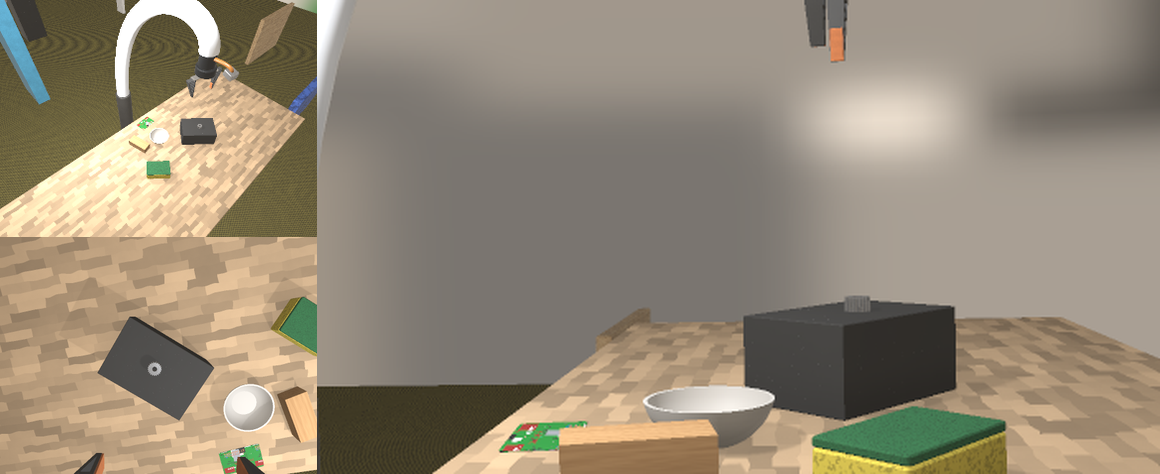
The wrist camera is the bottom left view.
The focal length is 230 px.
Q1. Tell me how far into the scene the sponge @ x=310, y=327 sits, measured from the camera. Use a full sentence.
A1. Judging by eye, the sponge @ x=310, y=327 is 400 millimetres from the camera.

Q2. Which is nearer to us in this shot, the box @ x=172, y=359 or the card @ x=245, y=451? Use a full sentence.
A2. Between the box @ x=172, y=359 and the card @ x=245, y=451, the one closer to the camera is the box.

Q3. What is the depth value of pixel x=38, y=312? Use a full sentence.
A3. The range from the camera to pixel x=38, y=312 is 448 millimetres.

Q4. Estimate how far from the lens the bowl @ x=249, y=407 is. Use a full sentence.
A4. The depth of the bowl @ x=249, y=407 is 465 millimetres.

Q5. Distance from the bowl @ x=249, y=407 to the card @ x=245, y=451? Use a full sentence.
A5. The bowl @ x=249, y=407 lies at a distance from the card @ x=245, y=451 of about 99 millimetres.

